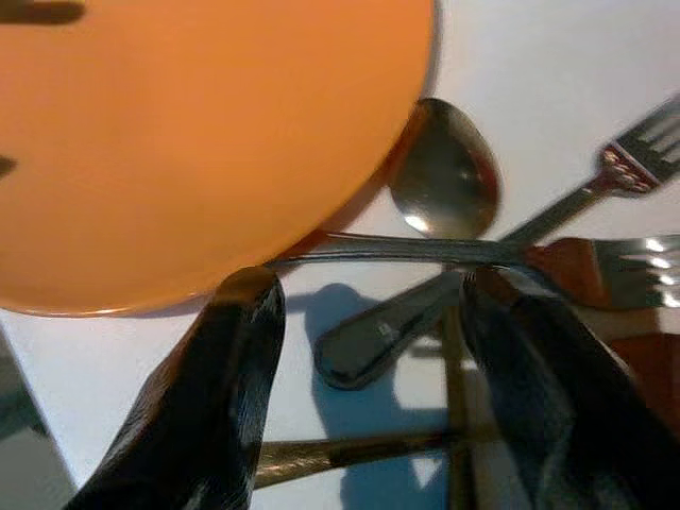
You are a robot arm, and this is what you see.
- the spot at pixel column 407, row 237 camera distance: 6 inches.
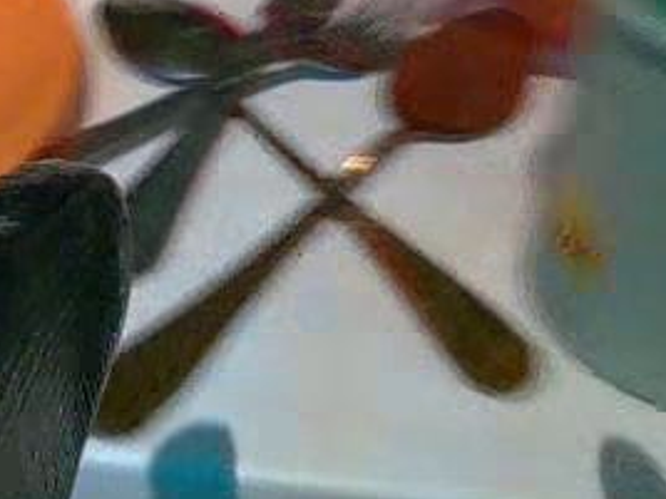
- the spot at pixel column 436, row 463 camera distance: 8 inches.
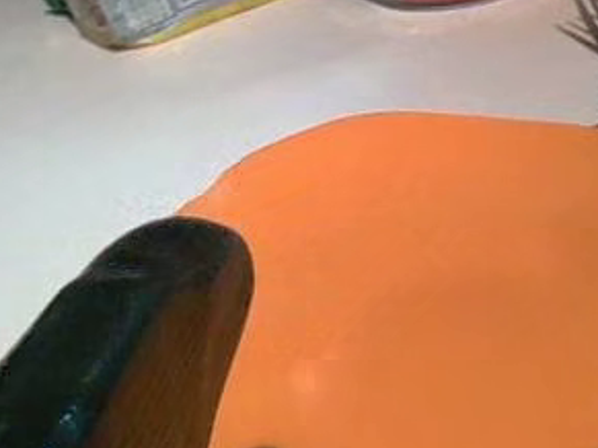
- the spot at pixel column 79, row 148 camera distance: 15 inches.
